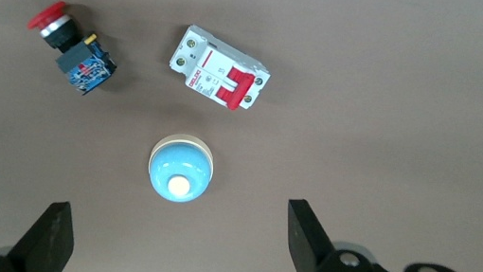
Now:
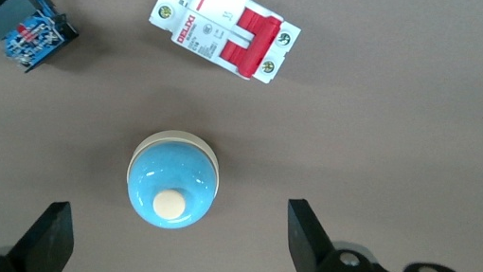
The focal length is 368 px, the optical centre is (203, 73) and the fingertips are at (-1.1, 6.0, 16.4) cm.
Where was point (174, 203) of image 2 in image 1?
[182, 185]
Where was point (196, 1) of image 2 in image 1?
[202, 61]
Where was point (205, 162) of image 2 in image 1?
[204, 157]
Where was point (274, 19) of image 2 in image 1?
[250, 75]
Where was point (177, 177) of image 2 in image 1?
[184, 168]
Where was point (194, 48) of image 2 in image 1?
[199, 90]
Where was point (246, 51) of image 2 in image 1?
[232, 93]
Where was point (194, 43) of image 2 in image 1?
[200, 86]
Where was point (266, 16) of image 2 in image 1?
[245, 72]
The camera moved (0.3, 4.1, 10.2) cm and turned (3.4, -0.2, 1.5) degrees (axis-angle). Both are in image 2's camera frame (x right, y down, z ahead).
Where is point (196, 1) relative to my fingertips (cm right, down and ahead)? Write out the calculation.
Match in image 1: (202, 61)
Lens distortion: small
Without the rotation = (202, 61) rotated by (-3.4, 0.2, -1.5) degrees = (203, 83)
Parallax in y = 83 - 1 = 82 px
Pixels from centre = 83 - 73 = 10 px
Depth = (focal length · move down - pixels from centre · move ahead) / parallax = (368 · 4.1 - 10 · 10.2) / 82 = (1508.8 - 102) / 82 = 1406.8 / 82 = 17.2 cm
Right of the camera = (x - centre x) · depth / focal length = (196 - 203) · 17.2 / 368 = -0.3 cm
Down from the camera = (y - centre y) · depth / focal length = (1 - 73) · 17.2 / 368 = -3.4 cm
Offset = (right, down, depth) - fingertips = (-0.3, -3.4, 17.2) - (-1.1, 6.0, 16.4) = (0.8, -9.4, 0.8) cm
Between the fingers? no
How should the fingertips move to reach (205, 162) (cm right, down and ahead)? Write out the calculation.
Match in image 1: (204, 157)
Lens distortion: small
Without the rotation = (204, 157) rotated by (-3.4, 0.2, -1.5) degrees = (208, 180)
Parallax in y = 180 - 162 = 18 px
Pixels from centre = 180 - 73 = 107 px
Depth = (focal length · move down - pixels from centre · move ahead) / parallax = (368 · 4.1 - 107 · 10.2) / 18 = (1508.8 - 1091.4) / 18 = 417.4 / 18 = 23.2 cm
Right of the camera = (x - centre x) · depth / focal length = (205 - 203) · 23.2 / 368 = 0.1 cm
Down from the camera = (y - centre y) · depth / focal length = (162 - 73) · 23.2 / 368 = 5.6 cm
Offset = (right, down, depth) - fingertips = (0.1, 5.6, 23.2) - (-1.1, 6.0, 16.4) = (1.2, -0.4, 6.8) cm
Between the fingers? no
